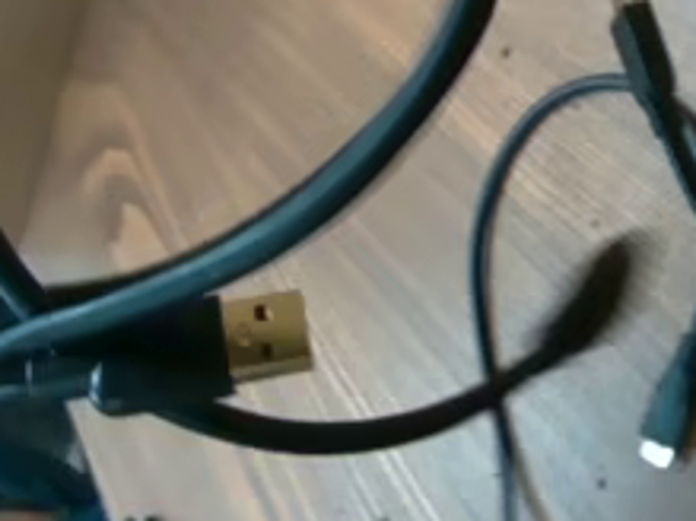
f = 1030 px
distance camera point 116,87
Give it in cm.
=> 81.5
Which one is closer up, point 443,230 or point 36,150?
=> point 443,230
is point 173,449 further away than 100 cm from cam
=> No
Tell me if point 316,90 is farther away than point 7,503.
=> No
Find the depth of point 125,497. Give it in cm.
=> 74.5
